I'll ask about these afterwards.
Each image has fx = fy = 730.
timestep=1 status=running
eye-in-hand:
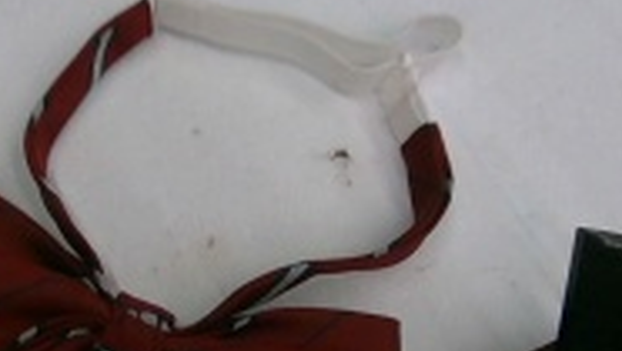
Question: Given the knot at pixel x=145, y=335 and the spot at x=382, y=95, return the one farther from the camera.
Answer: spot at x=382, y=95

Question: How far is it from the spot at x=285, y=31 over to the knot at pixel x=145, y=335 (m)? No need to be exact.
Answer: 0.12

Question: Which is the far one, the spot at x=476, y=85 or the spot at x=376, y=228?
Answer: spot at x=476, y=85

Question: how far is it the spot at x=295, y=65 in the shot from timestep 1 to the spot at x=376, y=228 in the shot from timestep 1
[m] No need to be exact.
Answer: 0.06

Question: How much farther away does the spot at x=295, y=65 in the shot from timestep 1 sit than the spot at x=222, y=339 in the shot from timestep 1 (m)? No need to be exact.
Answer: 0.07

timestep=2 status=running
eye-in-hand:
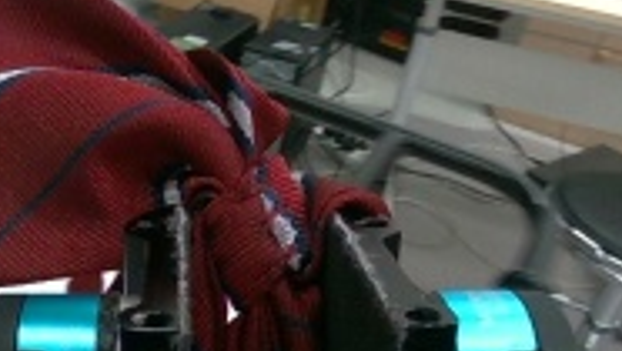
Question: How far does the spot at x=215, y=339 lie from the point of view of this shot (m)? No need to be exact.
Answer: 0.10

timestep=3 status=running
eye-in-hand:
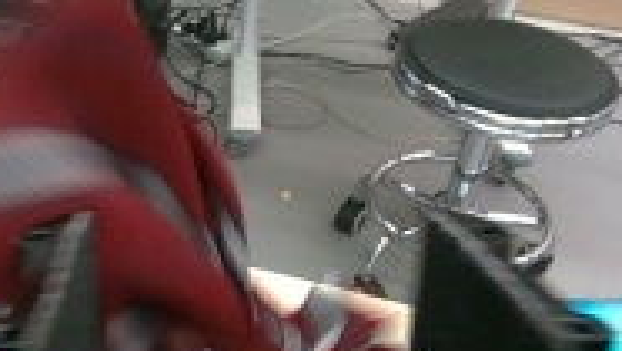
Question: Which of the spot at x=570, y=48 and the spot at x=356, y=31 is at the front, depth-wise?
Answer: spot at x=570, y=48

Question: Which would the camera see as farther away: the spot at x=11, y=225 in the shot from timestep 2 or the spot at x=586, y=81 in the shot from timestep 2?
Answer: spot at x=586, y=81 in the shot from timestep 2

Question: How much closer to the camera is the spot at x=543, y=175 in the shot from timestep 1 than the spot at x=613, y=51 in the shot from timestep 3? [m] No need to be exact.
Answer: 2.11

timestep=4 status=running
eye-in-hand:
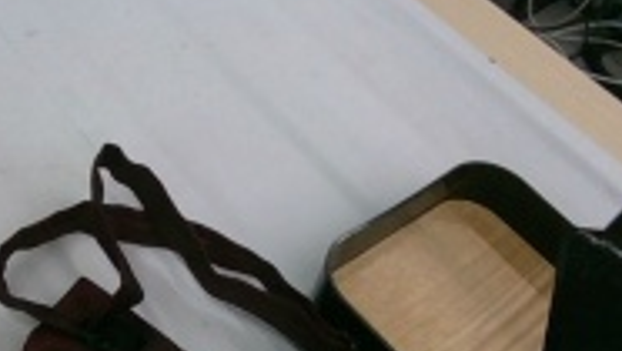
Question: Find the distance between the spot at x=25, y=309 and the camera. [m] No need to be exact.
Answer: 0.22

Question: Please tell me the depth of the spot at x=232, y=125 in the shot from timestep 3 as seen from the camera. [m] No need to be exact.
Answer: 1.57

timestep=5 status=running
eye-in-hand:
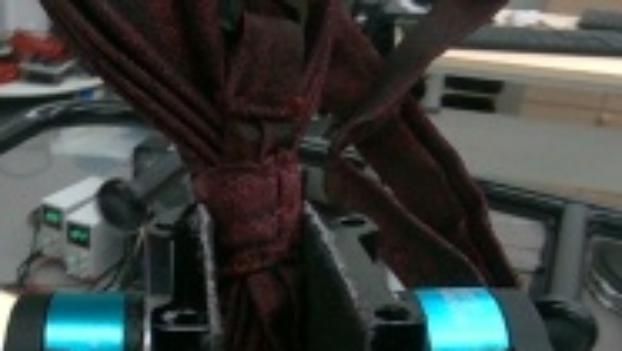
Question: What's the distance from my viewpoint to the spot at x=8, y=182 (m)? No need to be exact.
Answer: 2.14

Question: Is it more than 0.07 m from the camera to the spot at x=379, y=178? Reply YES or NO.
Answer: YES.

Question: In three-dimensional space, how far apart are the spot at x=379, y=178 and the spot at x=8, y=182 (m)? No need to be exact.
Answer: 2.21

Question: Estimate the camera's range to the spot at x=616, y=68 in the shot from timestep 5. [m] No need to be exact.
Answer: 1.31

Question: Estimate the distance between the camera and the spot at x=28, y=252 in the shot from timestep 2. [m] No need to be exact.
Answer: 0.09

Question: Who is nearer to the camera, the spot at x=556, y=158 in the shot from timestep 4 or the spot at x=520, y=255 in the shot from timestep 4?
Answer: spot at x=520, y=255 in the shot from timestep 4

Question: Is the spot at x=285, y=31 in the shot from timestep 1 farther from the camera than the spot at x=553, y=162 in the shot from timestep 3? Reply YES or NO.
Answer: NO.

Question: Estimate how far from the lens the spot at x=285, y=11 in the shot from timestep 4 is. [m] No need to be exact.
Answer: 0.38

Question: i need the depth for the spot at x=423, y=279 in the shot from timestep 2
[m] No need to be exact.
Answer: 1.68

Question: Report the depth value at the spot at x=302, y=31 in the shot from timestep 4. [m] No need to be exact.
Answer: 0.37

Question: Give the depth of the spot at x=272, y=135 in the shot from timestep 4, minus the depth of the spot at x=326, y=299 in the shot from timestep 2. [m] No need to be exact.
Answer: 0.22

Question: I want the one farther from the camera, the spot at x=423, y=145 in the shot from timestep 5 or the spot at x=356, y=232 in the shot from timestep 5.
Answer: spot at x=423, y=145 in the shot from timestep 5

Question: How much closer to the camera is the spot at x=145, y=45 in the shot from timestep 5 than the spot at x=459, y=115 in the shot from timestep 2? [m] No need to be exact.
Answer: 2.46

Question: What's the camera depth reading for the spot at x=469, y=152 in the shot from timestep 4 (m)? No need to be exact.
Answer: 0.34

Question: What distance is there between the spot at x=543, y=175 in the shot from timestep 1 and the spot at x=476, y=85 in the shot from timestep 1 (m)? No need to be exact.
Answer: 0.04

